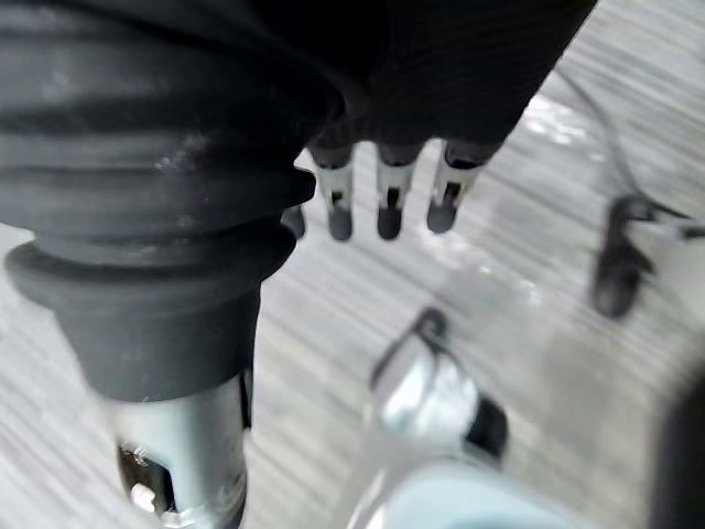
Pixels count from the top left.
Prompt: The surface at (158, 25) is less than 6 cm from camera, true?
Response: yes

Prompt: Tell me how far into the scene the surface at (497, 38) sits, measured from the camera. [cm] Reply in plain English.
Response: I'd estimate 6.7 cm.

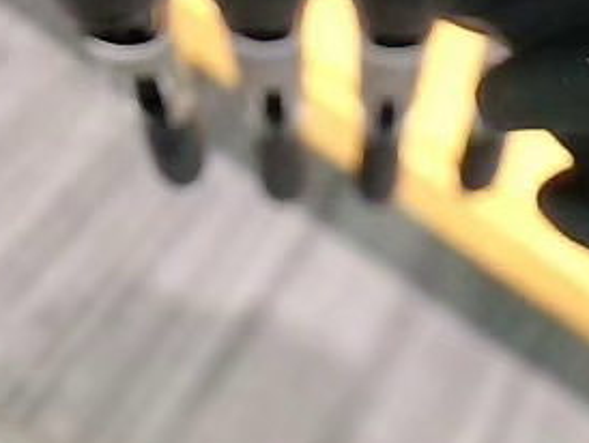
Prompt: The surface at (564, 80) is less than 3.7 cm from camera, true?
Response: no

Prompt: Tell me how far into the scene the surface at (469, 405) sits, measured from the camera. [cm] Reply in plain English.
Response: I'd estimate 55.3 cm.

